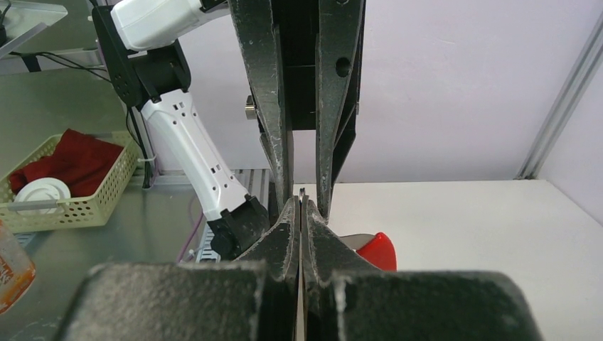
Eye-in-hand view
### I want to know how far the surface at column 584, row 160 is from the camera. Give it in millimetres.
~713 mm

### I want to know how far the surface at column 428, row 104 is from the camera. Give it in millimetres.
~742 mm

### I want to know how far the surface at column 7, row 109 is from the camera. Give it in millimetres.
~759 mm

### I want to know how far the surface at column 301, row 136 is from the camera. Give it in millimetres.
~768 mm

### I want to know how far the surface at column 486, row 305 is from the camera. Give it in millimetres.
~31 mm

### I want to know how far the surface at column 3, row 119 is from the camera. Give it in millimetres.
~773 mm

